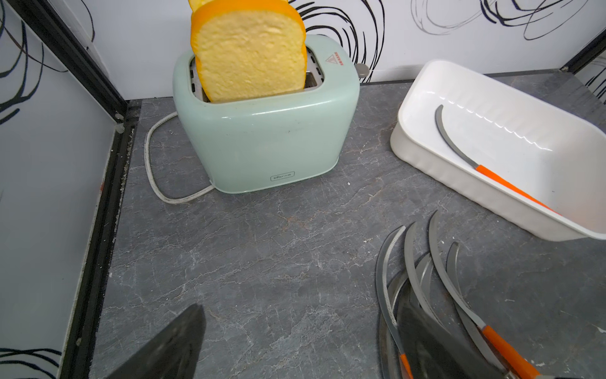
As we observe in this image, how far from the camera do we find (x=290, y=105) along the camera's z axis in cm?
23.3

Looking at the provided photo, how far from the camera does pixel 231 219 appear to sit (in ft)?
1.111

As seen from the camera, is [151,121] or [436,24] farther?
[436,24]

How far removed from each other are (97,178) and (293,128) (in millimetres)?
390

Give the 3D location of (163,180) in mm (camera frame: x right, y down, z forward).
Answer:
(-232, -18, 358)

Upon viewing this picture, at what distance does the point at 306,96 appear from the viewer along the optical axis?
23.9cm

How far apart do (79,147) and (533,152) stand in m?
0.873

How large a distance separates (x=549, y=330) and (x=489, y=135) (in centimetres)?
34.1

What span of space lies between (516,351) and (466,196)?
218mm

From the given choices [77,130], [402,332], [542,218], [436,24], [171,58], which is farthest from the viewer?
[436,24]

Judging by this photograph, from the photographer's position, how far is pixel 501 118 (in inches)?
18.07

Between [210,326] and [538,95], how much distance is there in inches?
33.82

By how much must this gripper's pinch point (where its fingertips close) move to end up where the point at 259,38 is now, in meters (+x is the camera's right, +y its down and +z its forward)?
(-0.036, -0.173, 0.086)

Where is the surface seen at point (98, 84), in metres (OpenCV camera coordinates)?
(-0.372, -0.186, 0.390)

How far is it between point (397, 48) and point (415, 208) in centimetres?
35.9

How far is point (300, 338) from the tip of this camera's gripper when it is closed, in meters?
0.224

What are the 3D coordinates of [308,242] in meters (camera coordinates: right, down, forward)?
(0.011, 0.075, 0.333)

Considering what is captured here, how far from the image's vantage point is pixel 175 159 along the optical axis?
1.234 ft

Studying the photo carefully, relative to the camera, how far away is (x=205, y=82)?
20.7 cm

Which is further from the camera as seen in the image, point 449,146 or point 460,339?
point 449,146

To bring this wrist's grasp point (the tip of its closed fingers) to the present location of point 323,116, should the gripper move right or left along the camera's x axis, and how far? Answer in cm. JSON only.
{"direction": "right", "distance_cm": 2.7}

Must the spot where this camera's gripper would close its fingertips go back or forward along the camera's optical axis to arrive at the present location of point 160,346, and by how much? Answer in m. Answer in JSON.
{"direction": "back", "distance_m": 0.028}

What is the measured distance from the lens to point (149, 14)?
0.358 meters

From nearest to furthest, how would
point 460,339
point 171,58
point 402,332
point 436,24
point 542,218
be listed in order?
point 402,332 → point 460,339 → point 542,218 → point 171,58 → point 436,24

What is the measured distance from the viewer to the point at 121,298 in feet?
0.923

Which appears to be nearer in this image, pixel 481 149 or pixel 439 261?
pixel 439 261

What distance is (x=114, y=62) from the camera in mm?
402
